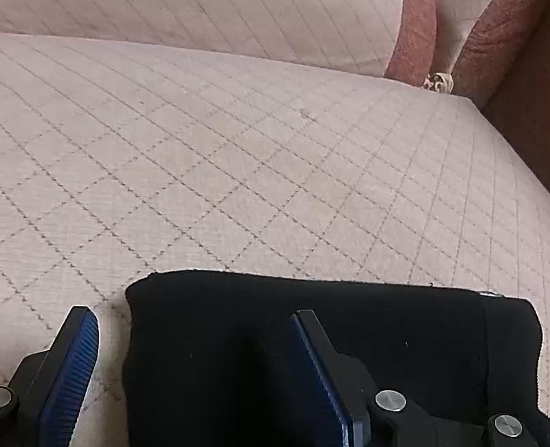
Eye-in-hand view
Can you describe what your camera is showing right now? A black piece of fabric lies on a pale pinkish, diamond-quilted padded surface, with my gripper's fingers reaching in from the bottom of the view.
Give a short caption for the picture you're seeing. Black fabric on a quilted seat
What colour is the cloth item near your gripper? The cloth item is black.
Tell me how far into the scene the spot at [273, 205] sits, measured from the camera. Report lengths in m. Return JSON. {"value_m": 0.292}
